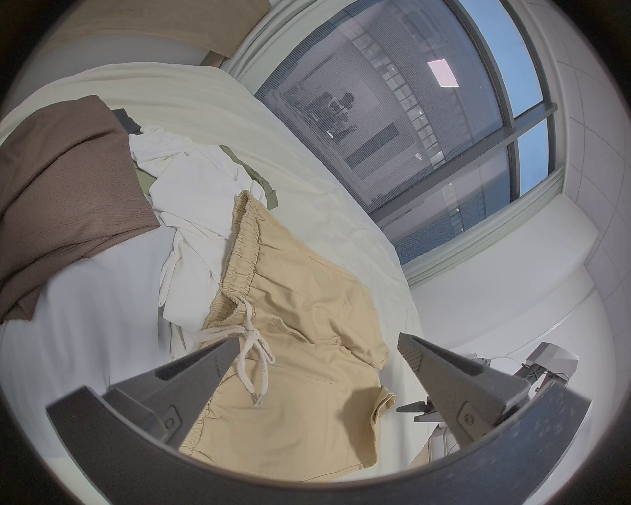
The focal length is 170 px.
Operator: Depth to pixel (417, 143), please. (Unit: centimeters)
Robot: 103.3 cm
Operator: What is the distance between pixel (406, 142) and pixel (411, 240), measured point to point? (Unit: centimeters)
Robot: 96.1 cm
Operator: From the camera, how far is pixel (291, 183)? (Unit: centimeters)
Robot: 48.0 cm
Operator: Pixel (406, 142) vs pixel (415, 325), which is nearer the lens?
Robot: pixel (415, 325)
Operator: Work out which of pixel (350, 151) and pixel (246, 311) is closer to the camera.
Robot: pixel (246, 311)
